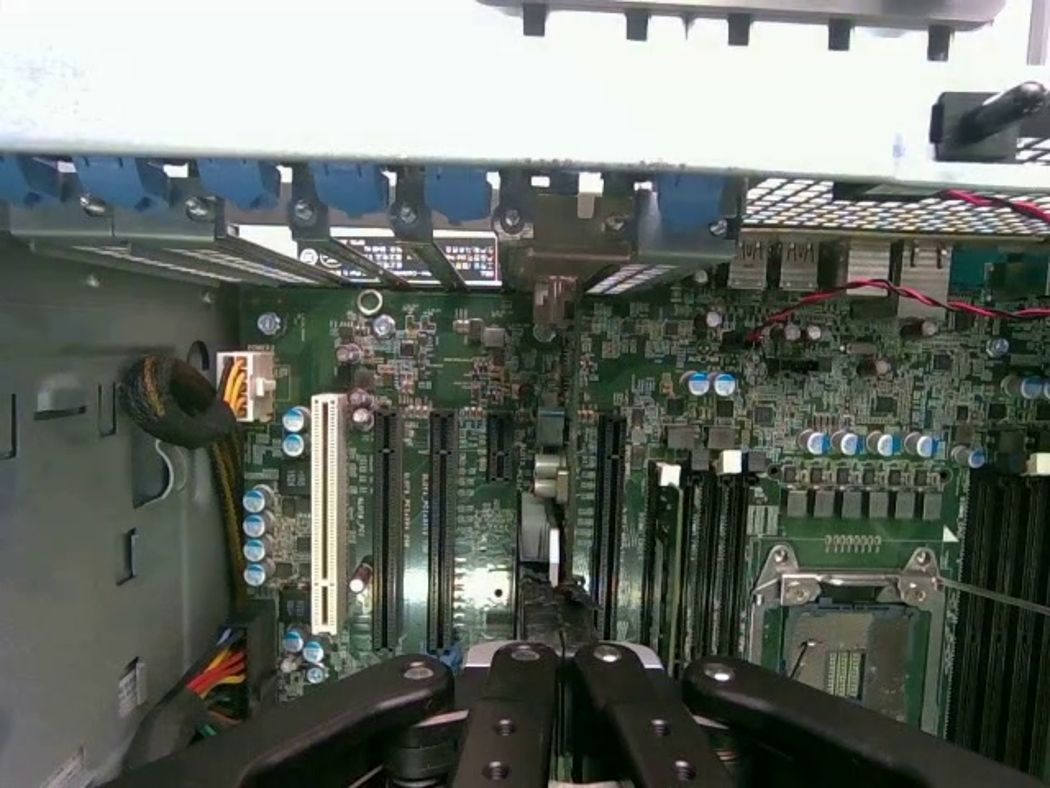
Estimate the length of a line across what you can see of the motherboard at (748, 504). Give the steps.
True size ~ 29.9 cm
Edge pixels: (245, 471), (1037, 523)
Size in pixels = sqrt((1037 - 245)**2 + (523 - 471)**2) = 794 px
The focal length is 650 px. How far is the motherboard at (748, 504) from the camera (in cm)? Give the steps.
Distance = focal length * true size / size in pixels = 650 * 29.9 / 794 = 24.5 cm
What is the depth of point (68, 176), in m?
0.12
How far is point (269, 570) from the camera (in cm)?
23.7
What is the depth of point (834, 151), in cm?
8.6
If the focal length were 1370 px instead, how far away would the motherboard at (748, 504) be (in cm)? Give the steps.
Distance = focal length * true size / size in pixels = 1370 * 29.9 / 794 = 51.6 cm
